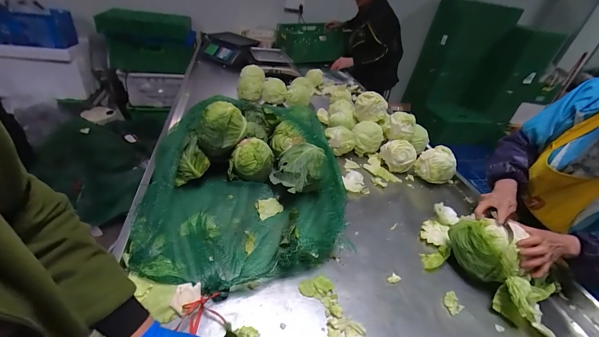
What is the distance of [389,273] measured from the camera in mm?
667

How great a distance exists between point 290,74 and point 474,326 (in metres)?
1.446

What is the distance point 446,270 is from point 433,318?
0.450 feet

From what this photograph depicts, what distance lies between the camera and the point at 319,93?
62.48 inches

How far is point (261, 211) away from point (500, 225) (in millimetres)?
602

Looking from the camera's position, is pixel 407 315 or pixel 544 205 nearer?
pixel 407 315

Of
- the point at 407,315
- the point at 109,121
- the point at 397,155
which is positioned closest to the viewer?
the point at 407,315

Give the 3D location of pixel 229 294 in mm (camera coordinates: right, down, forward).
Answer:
(-152, 272, 582)

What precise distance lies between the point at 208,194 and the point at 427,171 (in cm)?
73.9

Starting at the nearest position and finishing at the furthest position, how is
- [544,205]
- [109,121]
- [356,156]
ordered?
[544,205] < [356,156] < [109,121]

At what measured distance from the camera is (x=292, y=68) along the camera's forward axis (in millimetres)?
1628

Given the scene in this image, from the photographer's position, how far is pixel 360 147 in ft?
3.445

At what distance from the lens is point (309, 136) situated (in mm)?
903

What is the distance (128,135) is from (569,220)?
242.1cm

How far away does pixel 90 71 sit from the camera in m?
2.237

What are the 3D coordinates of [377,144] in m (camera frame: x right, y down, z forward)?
(0.298, -0.093, 1.033)

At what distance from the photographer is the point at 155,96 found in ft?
7.284

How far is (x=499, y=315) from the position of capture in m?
0.611

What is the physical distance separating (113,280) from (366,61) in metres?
1.494

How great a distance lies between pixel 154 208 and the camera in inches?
25.15

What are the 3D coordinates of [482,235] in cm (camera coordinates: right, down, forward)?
(42.3, 15.4, 62.3)

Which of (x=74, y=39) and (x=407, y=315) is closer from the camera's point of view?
(x=407, y=315)

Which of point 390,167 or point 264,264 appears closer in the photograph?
point 264,264
